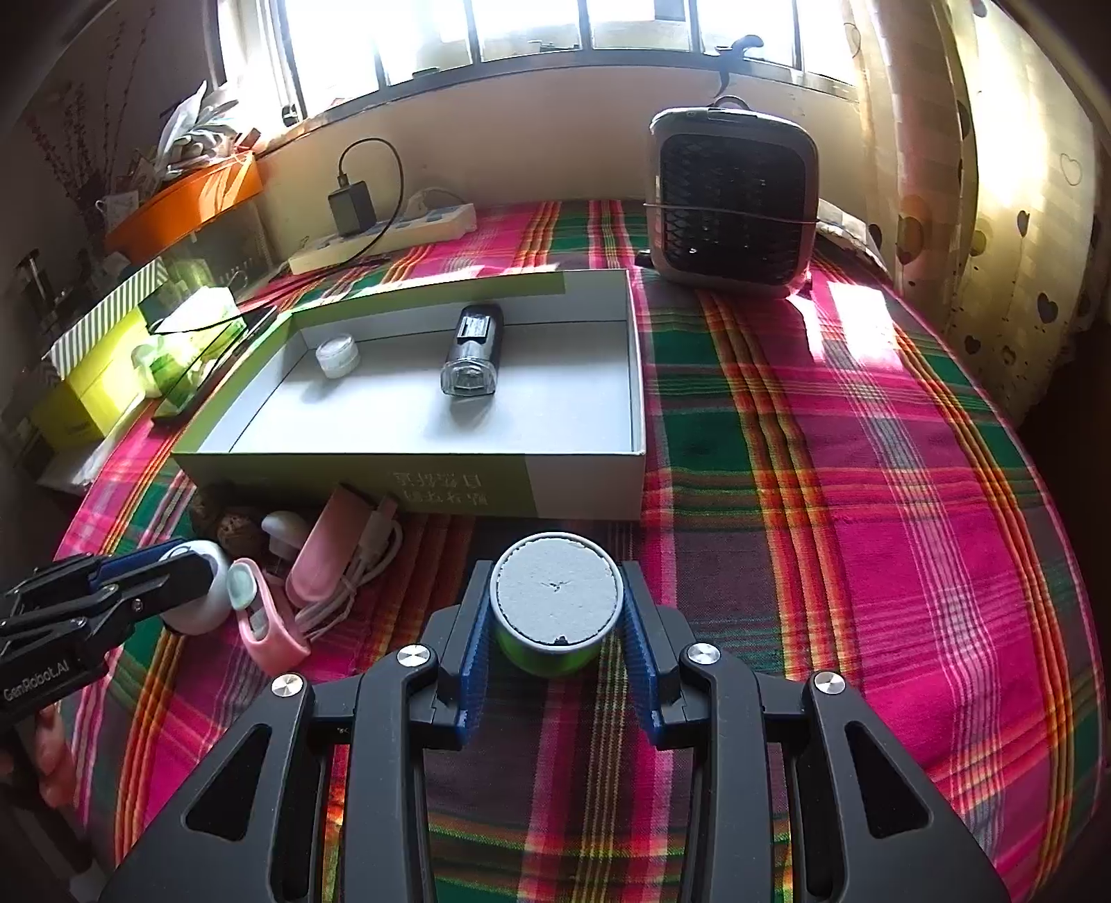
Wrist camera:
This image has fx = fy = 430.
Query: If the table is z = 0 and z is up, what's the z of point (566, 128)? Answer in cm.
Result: 10.5 centimetres
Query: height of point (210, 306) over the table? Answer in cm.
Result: 4.4 centimetres
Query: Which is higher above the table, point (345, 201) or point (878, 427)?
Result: point (345, 201)
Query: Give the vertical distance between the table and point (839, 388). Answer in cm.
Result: 0.0 centimetres
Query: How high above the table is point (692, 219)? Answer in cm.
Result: 5.6 centimetres
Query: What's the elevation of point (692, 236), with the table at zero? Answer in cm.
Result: 4.4 centimetres
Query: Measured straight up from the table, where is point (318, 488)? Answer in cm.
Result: 1.8 centimetres
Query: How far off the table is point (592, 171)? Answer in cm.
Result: 4.0 centimetres
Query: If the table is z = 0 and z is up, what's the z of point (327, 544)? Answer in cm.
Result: 2.1 centimetres
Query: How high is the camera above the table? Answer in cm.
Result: 13.3 centimetres
